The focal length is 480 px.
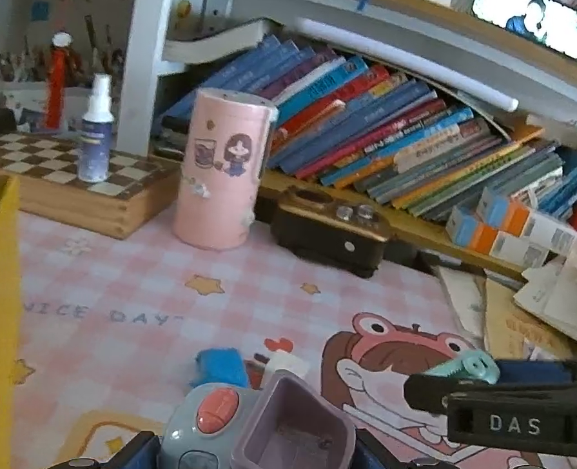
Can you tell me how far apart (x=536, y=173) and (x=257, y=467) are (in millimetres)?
653

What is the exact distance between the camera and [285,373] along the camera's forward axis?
0.12 meters

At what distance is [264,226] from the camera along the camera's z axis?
1.964 feet

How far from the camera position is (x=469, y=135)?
2.076 feet

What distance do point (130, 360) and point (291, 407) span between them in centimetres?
23.9

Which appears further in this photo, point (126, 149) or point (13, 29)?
point (13, 29)

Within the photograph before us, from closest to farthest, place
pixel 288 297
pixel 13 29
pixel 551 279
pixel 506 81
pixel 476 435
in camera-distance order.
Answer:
1. pixel 476 435
2. pixel 288 297
3. pixel 551 279
4. pixel 506 81
5. pixel 13 29

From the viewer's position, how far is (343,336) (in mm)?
428

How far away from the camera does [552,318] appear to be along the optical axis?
525 mm

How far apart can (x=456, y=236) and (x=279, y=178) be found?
0.25 metres

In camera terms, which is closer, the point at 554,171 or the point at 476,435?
the point at 476,435

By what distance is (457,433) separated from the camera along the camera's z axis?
0.621ft

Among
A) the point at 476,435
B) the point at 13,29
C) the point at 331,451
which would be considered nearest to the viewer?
the point at 331,451

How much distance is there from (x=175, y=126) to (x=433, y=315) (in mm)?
413

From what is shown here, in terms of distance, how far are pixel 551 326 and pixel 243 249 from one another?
0.40 meters

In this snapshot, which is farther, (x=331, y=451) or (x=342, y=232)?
(x=342, y=232)

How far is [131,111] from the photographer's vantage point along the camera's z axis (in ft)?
1.93

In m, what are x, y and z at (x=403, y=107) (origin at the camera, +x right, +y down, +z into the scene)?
(0.154, -0.175, 0.624)

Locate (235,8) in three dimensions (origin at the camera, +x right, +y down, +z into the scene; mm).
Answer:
(-85, -401, 776)

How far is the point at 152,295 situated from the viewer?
41.0cm

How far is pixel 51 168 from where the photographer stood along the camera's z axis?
505mm

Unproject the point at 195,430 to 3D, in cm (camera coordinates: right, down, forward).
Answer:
(-2.4, 4.9, 11.3)

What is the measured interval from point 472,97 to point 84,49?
658 mm
